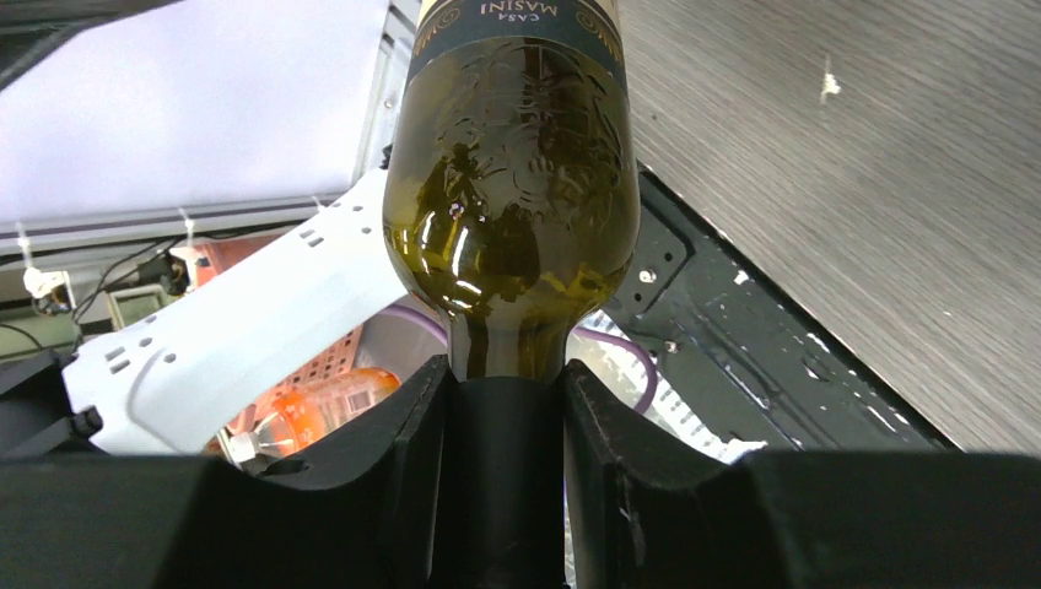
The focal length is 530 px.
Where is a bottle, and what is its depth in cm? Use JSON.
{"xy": [511, 205], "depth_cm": 12.3}
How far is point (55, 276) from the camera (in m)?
0.511
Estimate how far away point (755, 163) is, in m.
0.314
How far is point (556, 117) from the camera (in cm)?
13.1
